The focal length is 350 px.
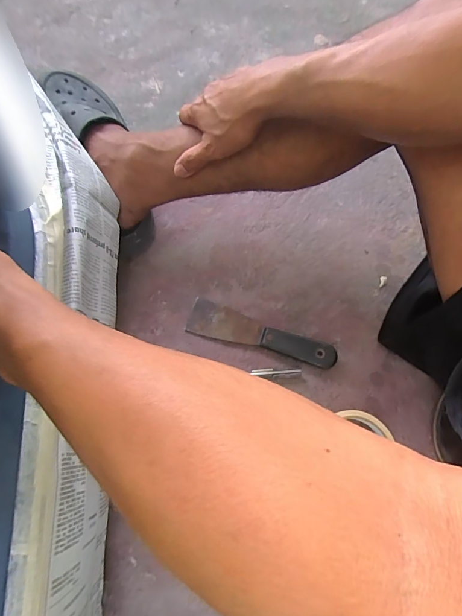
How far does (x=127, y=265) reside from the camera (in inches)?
19.73

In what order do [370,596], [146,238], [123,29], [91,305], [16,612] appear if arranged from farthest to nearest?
[123,29] → [146,238] → [91,305] → [16,612] → [370,596]

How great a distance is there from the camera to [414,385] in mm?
453

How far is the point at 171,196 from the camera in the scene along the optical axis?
44.6cm

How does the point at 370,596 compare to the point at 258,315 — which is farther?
the point at 258,315

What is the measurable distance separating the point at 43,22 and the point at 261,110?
61.8cm

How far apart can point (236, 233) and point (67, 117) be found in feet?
0.904

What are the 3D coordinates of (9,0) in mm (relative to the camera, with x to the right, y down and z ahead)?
(-434, -602, 678)

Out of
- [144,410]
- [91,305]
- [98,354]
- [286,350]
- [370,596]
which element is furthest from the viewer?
[286,350]

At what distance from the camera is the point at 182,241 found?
0.517m

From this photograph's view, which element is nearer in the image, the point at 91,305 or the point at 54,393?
the point at 54,393

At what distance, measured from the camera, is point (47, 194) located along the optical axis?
1.057 feet

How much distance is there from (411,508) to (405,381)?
0.368 m

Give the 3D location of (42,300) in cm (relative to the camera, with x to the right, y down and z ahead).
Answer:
(-10.0, -0.4, 18.6)

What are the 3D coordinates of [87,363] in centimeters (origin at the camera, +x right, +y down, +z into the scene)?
(-6.6, 2.5, 16.1)

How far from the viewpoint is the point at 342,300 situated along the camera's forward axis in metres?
0.491

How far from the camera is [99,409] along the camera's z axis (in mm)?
150

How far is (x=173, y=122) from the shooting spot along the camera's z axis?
59.2 centimetres

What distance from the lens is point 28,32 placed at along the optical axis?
65.6 centimetres

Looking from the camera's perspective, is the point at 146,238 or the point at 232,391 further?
the point at 146,238

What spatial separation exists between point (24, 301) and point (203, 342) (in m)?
0.301

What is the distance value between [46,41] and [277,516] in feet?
2.779

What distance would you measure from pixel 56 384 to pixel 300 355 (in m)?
0.338
